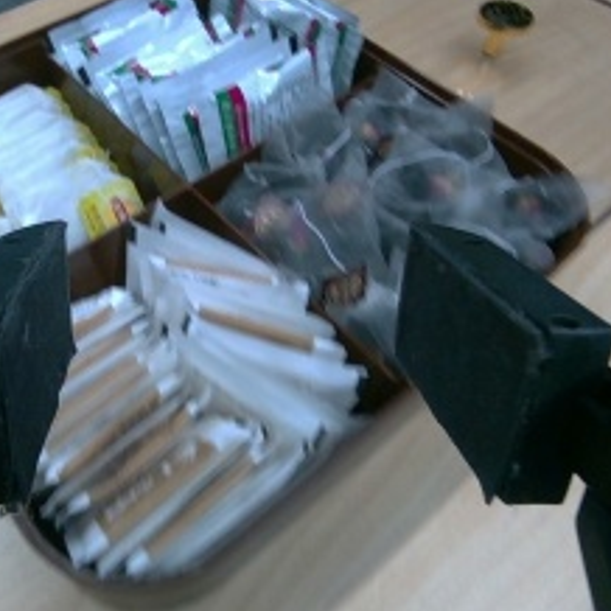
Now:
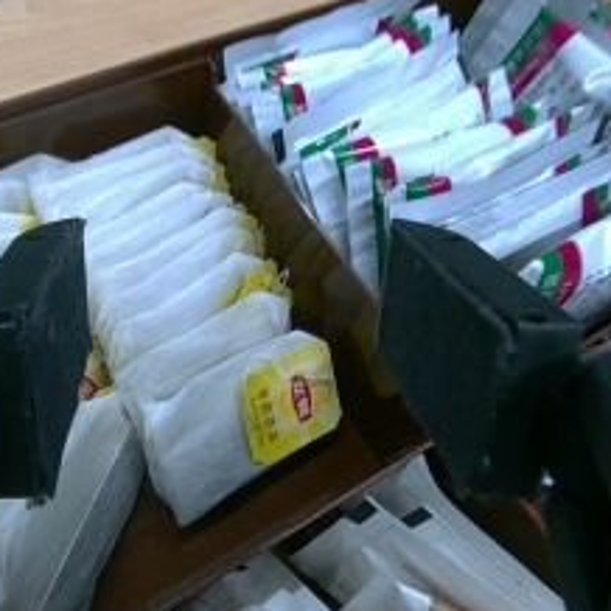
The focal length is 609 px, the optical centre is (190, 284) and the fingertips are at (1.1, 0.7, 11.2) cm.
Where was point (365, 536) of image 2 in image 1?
[140, 248]
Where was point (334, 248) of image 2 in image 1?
[132, 131]
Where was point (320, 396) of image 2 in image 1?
[133, 210]
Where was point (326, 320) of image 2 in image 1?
[133, 171]
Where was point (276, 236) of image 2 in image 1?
[101, 134]
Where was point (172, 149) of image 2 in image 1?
[31, 96]
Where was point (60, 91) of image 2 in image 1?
out of view
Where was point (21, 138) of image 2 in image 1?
out of view
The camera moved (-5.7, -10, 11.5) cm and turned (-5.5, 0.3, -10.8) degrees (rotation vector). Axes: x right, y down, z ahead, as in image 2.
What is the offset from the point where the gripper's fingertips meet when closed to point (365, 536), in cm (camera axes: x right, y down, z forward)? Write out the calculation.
Match in image 1: (140, 248)
Lens distortion: small
Without the rotation = (140, 248) rotated by (5.5, -0.3, 10.8) degrees = (149, 180)
Disparity in y = 180 - 536 = -356 px
Pixels from centre = 180 - 284 = -104 px
Depth = (focal length * move down - pixels from centre * move ahead) / disparity = (609 * (-10) - (-104) * 11.5) / (-356) = (-6090 - (-1196)) / (-356) = -4894 / (-356) = 13.7 cm
Right of the camera = (x - centre x) * depth / focal length = (365 - 190) * 13.7 / 609 = 3.9 cm
Down from the camera = (y - centre y) * depth / focal length = (536 - 284) * 13.7 / 609 = 5.7 cm
From the fingertips = (right, down, depth) - fingertips = (3.9, 5.7, 13.7) - (1.1, 0.7, 11.2) = (2.8, 5.0, 2.5) cm
Would closing now pinch that exact spot? no
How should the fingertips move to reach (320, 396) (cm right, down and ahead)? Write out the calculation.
Match in image 1: (133, 210)
Lens distortion: small
Without the rotation = (133, 210) rotated by (5.5, -0.3, 10.8) degrees = (149, 140)
Disparity in y = 140 - 396 = -256 px
Pixels from centre = 140 - 284 = -144 px
Depth = (focal length * move down - pixels from centre * move ahead) / disparity = (609 * (-10) - (-144) * 11.5) / (-256) = (-6090 - (-1656)) / (-256) = -4434 / (-256) = 17.3 cm
Right of the camera = (x - centre x) * depth / focal length = (320 - 190) * 17.3 / 609 = 3.7 cm
Down from the camera = (y - centre y) * depth / focal length = (396 - 284) * 17.3 / 609 = 3.2 cm
From the fingertips = (right, down, depth) - fingertips = (3.7, 3.2, 17.3) - (1.1, 0.7, 11.2) = (2.6, 2.5, 6.1) cm
Would closing now pinch that exact spot? no
